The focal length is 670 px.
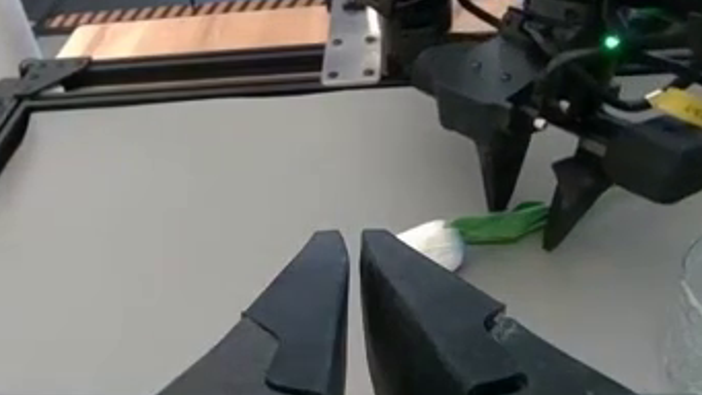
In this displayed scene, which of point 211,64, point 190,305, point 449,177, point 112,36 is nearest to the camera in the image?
point 190,305

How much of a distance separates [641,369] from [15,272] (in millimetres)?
398

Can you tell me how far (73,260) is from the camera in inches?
17.95

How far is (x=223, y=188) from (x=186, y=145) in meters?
0.065

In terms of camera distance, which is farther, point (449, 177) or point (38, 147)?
point (38, 147)

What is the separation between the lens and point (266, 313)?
0.075 m

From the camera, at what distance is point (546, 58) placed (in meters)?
0.348

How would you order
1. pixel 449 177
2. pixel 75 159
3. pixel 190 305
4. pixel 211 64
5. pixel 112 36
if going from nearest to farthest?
pixel 190 305
pixel 449 177
pixel 75 159
pixel 211 64
pixel 112 36

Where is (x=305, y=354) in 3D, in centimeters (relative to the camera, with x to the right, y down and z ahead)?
(-0.5, 1.5, 6.7)

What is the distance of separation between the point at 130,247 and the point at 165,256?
2.9 centimetres

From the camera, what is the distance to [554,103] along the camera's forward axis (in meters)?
0.355

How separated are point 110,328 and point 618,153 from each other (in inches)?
12.27

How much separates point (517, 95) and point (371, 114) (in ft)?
0.680

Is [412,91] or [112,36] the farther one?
[112,36]

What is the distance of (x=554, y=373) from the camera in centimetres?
6.5

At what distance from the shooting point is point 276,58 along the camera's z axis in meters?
0.596

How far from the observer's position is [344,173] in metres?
0.489

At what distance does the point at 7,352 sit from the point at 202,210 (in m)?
0.157

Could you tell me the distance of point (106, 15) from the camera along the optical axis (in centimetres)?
249.7

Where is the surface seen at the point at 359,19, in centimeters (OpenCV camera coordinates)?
(0.6, -16.7, 61.9)

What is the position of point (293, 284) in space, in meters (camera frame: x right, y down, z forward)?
(-0.007, 0.011, 0.083)

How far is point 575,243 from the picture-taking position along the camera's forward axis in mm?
429
